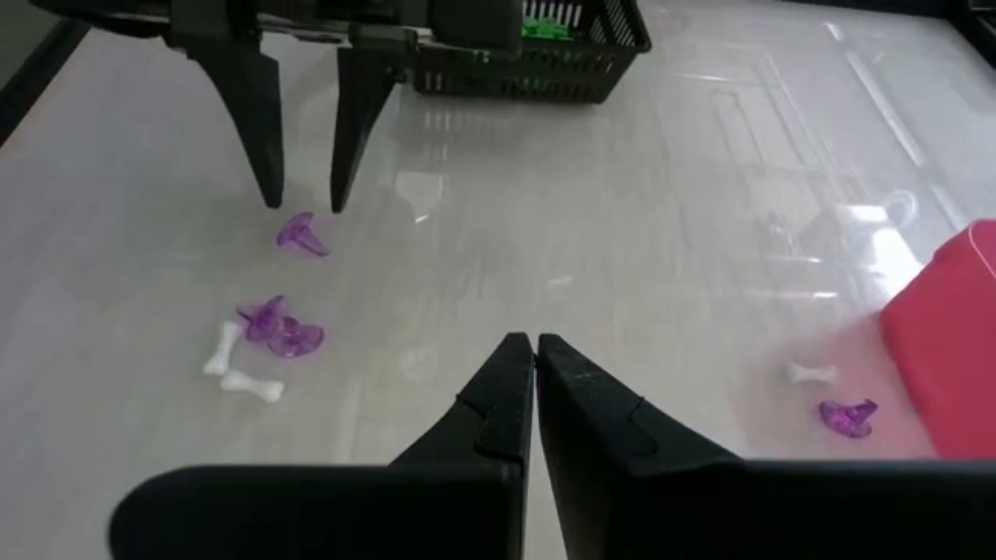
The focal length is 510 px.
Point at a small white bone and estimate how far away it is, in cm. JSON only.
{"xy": [215, 366], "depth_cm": 21.5}
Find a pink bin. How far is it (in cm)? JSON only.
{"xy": [939, 318], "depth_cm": 23.6}
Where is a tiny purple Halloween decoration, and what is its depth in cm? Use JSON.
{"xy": [845, 419], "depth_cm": 23.6}
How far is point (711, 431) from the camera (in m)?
0.228
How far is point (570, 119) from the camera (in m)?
0.340
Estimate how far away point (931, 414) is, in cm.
23.9
